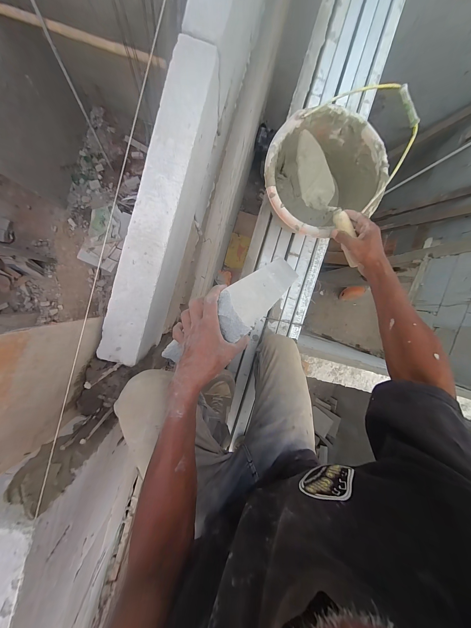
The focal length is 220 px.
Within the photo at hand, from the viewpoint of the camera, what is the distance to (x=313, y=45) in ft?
2.236

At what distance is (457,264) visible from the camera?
176.7 centimetres

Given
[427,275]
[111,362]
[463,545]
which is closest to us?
[463,545]

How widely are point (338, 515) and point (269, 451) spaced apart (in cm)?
26.4

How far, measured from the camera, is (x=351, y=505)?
231 mm

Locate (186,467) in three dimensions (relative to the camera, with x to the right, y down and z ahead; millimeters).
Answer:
(-64, 202, 294)

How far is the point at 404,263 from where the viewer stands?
232.5cm

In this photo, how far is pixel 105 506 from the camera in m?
0.534

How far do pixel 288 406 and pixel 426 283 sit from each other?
7.266 ft

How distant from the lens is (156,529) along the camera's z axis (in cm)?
25.8

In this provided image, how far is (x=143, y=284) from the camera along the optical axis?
1.359 ft

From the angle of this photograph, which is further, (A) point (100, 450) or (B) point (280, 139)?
(B) point (280, 139)

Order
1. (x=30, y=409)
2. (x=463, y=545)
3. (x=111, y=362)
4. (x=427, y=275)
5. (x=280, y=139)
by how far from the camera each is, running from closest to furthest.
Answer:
(x=463, y=545), (x=30, y=409), (x=111, y=362), (x=280, y=139), (x=427, y=275)

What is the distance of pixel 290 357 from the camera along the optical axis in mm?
626

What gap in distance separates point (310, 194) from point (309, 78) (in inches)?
18.93

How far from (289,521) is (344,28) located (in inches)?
47.60

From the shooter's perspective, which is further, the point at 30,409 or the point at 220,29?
the point at 220,29

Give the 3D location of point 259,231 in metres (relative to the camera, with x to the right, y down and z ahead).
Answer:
(0.077, -0.266, 0.717)

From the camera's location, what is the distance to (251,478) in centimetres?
43.3

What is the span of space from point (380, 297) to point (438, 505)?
322 millimetres

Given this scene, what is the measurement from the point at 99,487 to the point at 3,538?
235mm

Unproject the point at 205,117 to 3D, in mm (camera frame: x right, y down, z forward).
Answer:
(-58, -387, 440)

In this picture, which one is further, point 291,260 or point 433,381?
point 291,260
